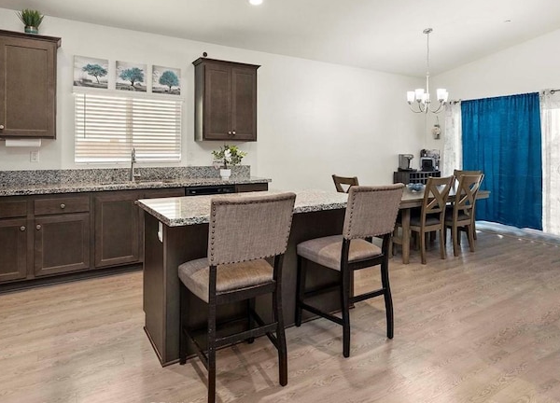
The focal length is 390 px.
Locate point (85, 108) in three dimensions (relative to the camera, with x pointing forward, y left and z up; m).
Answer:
(4.21, 2.11, 1.01)

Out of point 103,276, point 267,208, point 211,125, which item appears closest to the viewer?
point 267,208

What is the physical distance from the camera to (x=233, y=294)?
195 centimetres

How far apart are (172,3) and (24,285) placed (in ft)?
10.0

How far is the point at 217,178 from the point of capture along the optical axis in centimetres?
495

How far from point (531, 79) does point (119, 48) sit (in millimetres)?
5834

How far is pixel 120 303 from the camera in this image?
3.20 meters

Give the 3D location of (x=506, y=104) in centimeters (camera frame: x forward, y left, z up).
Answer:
(626, -360, 155)

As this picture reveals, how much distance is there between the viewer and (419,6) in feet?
14.9

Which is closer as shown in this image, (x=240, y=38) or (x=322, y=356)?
(x=322, y=356)

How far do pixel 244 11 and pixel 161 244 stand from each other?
119 inches

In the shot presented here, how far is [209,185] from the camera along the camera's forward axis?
4.34 m

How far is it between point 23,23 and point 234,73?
87.0 inches

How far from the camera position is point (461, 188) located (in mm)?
4763

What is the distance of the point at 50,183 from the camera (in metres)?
4.01

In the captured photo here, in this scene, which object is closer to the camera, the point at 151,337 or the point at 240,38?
the point at 151,337

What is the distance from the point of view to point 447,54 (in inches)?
247

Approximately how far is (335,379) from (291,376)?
0.80ft

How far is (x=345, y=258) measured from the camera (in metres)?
2.39

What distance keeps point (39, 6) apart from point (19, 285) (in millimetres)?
2673

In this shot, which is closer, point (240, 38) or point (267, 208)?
point (267, 208)

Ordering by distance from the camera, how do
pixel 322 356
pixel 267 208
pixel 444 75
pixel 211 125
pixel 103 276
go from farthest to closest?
pixel 444 75 → pixel 211 125 → pixel 103 276 → pixel 322 356 → pixel 267 208

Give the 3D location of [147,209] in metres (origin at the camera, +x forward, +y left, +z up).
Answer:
(2.36, 0.80, -0.05)
